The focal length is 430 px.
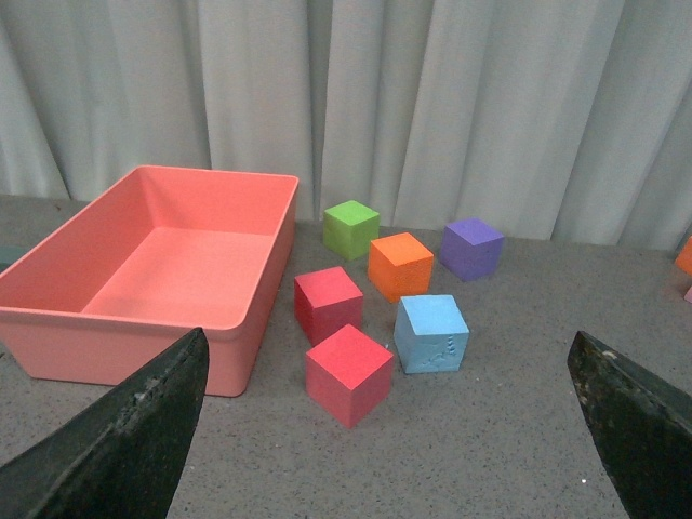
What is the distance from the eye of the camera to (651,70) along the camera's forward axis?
0.577m

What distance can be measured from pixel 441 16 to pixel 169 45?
38.2 cm

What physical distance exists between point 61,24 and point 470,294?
70.7 cm

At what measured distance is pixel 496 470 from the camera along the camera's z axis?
0.376 m

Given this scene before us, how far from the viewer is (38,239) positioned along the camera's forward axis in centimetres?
65.4

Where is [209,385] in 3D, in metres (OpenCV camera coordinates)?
(-0.130, 0.114, 0.410)

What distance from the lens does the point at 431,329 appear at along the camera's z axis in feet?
1.434

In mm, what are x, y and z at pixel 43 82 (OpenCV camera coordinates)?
(-477, -290, 676)

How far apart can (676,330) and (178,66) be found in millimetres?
776

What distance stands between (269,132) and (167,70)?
6.73 inches

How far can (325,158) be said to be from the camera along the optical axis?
666 mm

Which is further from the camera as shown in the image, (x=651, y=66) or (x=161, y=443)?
(x=651, y=66)

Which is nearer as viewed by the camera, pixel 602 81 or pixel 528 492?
pixel 528 492

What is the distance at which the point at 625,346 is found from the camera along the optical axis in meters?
0.520

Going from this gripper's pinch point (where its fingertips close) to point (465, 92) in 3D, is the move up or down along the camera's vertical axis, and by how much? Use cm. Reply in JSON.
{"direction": "up", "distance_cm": 26.4}

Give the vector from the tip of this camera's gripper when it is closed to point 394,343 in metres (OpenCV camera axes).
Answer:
(0.048, 0.069, 0.400)

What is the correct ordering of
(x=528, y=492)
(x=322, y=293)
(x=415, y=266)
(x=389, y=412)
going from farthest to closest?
1. (x=415, y=266)
2. (x=322, y=293)
3. (x=389, y=412)
4. (x=528, y=492)

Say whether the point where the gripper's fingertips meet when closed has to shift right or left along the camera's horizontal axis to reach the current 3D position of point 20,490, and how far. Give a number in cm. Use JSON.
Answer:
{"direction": "left", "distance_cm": 5.2}

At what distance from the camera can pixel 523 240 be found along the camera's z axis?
2.390ft

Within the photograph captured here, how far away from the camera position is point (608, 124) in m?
0.631

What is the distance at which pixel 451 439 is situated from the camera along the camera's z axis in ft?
1.313

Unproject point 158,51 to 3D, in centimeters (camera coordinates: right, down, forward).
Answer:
(-26.8, -30.8, 61.4)

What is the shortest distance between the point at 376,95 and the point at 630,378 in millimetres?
610

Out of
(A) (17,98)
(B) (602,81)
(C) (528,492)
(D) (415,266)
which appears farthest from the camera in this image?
(A) (17,98)

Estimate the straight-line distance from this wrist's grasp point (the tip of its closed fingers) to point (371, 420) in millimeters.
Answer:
336

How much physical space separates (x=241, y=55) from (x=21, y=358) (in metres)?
0.463

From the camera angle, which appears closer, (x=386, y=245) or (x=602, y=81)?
(x=386, y=245)
